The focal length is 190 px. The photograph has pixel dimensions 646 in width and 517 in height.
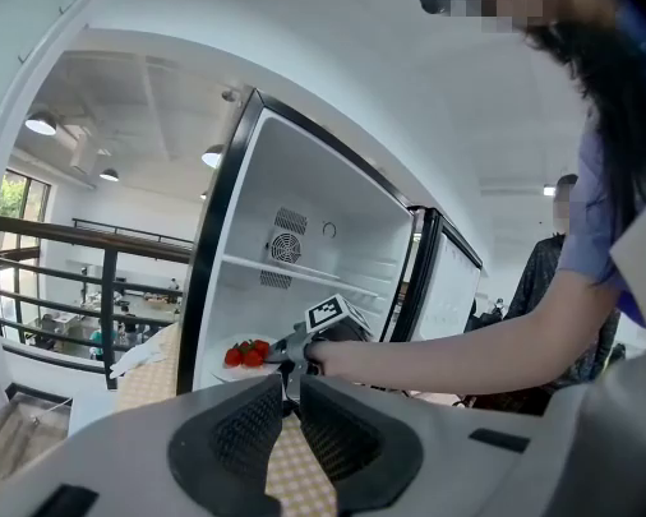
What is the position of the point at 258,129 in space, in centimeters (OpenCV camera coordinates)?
(-7.3, -16.0, 20.7)

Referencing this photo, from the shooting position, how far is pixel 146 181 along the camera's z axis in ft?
12.08

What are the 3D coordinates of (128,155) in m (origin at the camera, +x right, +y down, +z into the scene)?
(-4.569, -2.743, 3.025)

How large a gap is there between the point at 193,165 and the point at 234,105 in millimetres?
2560

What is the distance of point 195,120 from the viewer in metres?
2.85

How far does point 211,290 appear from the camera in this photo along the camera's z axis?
0.637ft

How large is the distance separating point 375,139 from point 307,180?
1484 millimetres

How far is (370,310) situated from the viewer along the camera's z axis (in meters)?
0.46

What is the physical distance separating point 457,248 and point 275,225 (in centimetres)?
48.9

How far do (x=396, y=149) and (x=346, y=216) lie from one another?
1.60m

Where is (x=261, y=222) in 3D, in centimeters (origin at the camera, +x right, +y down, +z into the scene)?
(-14.1, -8.5, 43.0)

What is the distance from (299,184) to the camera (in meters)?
0.38

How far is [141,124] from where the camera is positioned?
8.650ft

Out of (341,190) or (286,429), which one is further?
(341,190)

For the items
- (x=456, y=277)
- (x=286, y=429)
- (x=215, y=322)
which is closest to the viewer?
(x=286, y=429)

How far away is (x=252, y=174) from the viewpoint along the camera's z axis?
34.5cm

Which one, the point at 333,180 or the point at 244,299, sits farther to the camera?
the point at 244,299

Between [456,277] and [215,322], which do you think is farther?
[456,277]

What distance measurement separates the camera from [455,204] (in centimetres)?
266.5

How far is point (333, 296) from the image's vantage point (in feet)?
1.02

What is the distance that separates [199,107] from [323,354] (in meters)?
4.23

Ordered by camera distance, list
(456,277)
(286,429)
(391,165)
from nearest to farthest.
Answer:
1. (286,429)
2. (456,277)
3. (391,165)

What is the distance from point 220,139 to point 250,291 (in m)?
4.51
